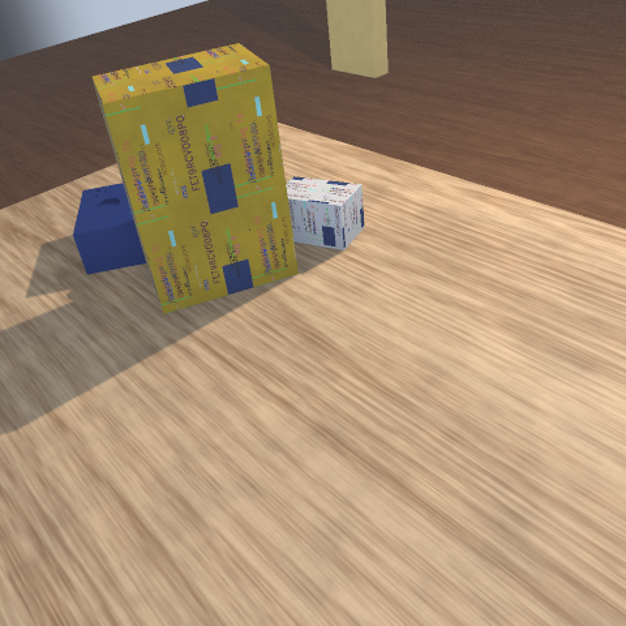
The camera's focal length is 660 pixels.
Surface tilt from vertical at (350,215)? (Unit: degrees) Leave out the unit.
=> 0
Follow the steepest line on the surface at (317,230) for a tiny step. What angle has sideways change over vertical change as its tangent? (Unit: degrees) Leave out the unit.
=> 0
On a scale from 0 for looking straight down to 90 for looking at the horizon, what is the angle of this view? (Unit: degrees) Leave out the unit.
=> 54
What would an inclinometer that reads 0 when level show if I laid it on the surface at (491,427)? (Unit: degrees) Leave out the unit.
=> 0
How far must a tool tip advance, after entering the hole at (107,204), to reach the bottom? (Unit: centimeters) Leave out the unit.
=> 0.6
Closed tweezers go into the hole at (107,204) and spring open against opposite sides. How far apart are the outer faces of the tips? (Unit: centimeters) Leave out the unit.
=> 3.4
